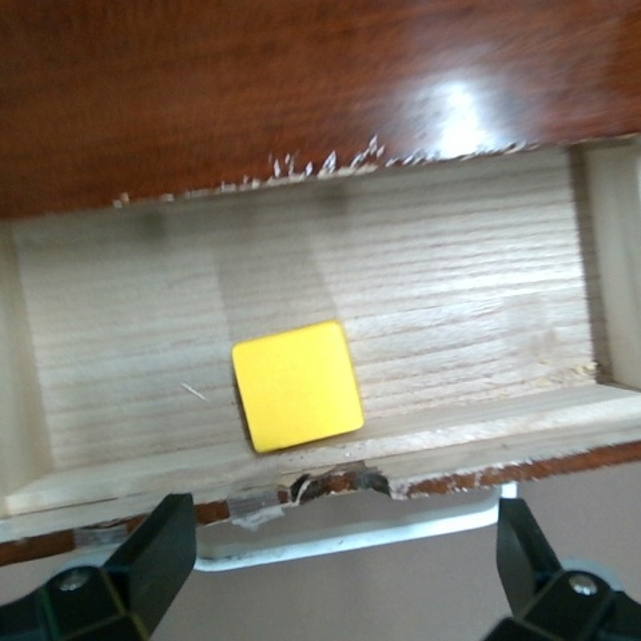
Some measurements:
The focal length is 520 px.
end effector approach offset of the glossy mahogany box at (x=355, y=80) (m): 0.036
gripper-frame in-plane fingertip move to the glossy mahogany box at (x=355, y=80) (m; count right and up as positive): 0.001, 0.143
